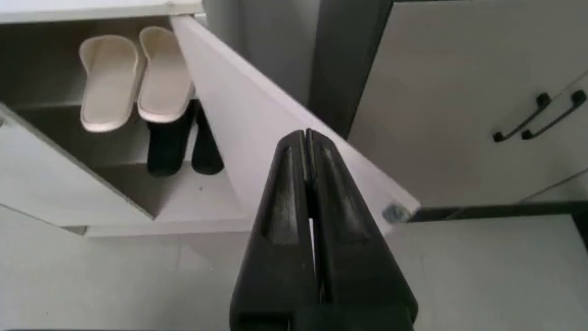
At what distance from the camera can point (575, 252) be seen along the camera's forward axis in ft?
3.66

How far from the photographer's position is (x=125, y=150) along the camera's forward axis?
774 mm

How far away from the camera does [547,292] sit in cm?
106.5

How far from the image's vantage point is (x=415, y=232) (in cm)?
112.1

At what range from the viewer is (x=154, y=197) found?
959 mm

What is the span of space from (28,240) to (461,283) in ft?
4.62

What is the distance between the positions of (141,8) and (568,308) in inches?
53.83

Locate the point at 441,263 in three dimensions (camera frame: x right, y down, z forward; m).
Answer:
(0.469, 0.312, 1.087)

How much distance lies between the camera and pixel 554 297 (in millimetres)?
1063

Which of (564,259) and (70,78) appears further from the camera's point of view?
(564,259)

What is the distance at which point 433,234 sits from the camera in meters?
1.12

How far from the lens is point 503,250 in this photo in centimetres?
110.3

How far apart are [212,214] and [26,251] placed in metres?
0.67

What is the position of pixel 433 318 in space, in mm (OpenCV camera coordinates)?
(420, 464, 1031)

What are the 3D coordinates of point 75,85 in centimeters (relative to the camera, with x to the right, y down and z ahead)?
(-39.1, -14.4, 57.3)

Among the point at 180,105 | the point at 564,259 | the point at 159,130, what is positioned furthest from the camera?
the point at 564,259

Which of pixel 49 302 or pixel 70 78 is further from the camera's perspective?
pixel 49 302

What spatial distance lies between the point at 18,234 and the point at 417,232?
1.32 meters

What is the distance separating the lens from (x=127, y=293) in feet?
3.36

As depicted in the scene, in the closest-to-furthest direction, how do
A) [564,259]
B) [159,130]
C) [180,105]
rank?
1. [180,105]
2. [159,130]
3. [564,259]

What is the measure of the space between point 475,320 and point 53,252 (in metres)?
1.34

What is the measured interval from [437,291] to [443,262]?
3.75 inches
